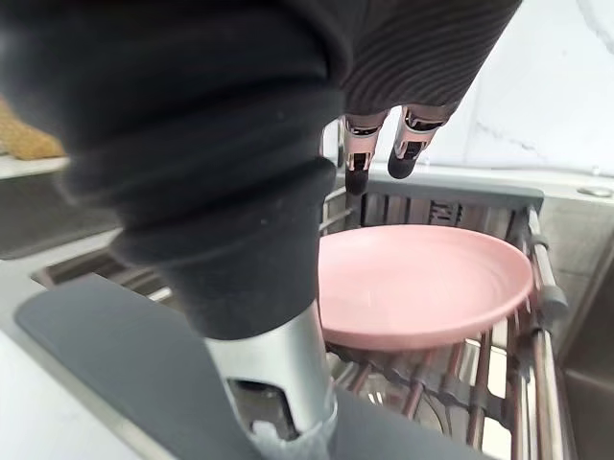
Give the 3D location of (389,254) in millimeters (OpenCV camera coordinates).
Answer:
(95, 14, 309)

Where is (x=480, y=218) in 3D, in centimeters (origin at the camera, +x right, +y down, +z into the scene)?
(24.9, -3.2, 40.1)

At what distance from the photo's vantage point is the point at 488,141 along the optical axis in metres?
0.422

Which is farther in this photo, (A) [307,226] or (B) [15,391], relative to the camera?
(B) [15,391]

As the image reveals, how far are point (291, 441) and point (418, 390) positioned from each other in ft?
0.460

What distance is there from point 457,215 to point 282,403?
42.9 centimetres

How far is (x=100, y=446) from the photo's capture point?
96mm

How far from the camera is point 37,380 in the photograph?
11.8cm

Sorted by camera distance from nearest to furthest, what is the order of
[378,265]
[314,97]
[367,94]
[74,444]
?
[314,97] → [367,94] → [74,444] → [378,265]

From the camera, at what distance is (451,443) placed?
3.52 inches

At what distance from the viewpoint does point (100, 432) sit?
0.328 ft

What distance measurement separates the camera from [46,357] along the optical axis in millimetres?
128

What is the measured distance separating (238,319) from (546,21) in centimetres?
51.7

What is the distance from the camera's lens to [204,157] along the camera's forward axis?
43 mm

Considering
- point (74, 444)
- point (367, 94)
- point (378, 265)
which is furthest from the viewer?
point (378, 265)

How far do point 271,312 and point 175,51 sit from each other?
0.048m

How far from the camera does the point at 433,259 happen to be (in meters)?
0.286

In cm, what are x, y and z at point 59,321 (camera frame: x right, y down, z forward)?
(-12.2, 4.1, 14.7)

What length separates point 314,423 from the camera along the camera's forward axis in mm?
71

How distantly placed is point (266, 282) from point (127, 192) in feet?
0.093

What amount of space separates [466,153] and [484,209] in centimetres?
10.0

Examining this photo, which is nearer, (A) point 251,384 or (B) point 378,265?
(A) point 251,384

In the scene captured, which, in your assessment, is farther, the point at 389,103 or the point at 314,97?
the point at 389,103
